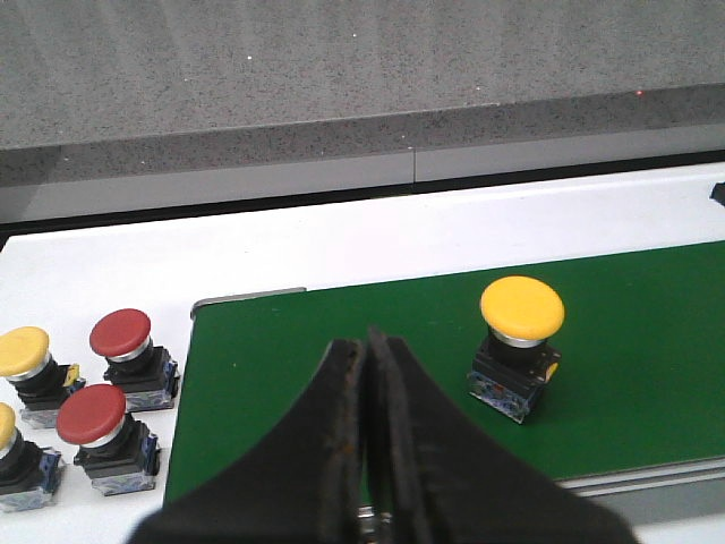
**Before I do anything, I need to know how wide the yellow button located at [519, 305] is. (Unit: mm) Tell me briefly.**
Just about 39 millimetres.

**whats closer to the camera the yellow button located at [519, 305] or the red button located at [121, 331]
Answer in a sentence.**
The closer one is the yellow button.

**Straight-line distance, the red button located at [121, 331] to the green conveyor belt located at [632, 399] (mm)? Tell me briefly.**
Best guess: 308 millimetres.

